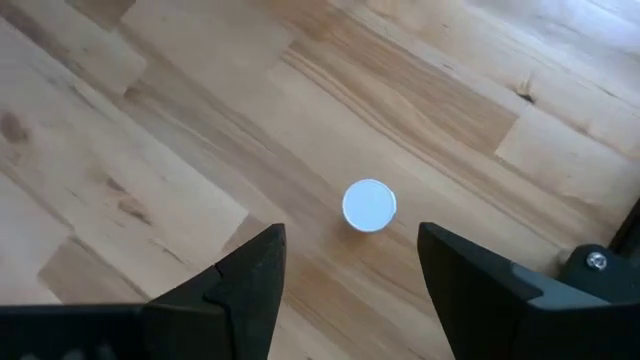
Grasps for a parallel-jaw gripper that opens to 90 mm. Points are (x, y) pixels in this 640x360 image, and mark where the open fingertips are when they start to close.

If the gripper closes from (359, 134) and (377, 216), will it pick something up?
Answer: No

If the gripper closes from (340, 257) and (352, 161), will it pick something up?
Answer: Yes

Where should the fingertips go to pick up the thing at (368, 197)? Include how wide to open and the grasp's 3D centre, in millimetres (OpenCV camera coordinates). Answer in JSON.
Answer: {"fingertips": [[328, 197], [407, 224]], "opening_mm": 49, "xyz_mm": [24, 18, 191]}

